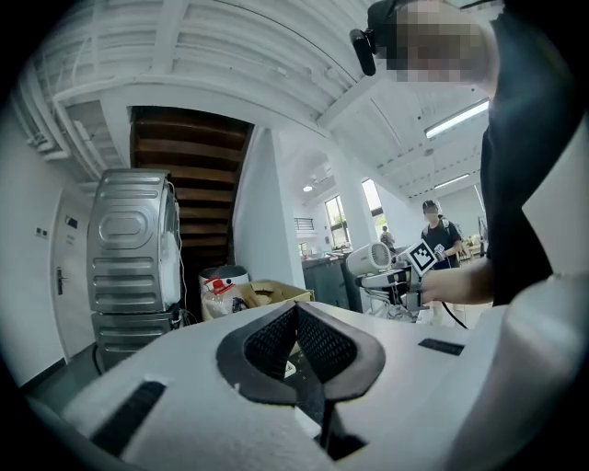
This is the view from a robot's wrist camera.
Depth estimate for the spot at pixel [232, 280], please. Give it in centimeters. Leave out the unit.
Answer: 133.2
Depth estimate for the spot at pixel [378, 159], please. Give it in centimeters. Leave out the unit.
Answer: 258.6
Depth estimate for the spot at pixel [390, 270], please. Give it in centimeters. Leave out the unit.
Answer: 28.4
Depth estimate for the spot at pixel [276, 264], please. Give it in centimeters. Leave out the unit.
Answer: 114.9
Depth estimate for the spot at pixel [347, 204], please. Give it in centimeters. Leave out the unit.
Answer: 158.1
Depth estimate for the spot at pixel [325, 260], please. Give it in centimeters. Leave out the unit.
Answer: 131.1
